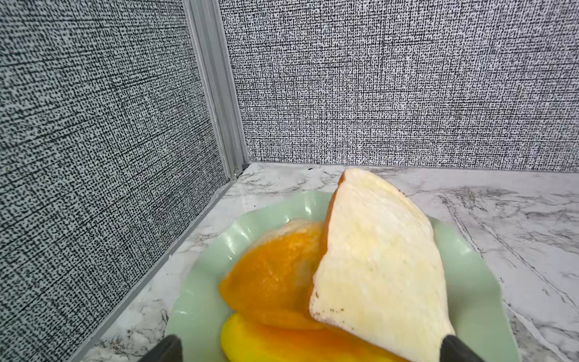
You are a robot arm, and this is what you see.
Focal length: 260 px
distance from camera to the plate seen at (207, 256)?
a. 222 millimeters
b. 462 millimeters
a

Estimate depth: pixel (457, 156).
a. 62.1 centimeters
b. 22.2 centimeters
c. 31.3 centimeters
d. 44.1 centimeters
d

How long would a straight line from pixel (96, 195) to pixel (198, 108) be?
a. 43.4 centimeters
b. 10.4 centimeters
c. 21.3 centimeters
c

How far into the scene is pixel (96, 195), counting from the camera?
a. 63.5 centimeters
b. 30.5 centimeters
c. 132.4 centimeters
b

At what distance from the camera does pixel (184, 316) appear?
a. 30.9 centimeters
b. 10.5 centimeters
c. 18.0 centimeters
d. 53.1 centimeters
c

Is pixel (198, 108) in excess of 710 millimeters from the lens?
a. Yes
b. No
b

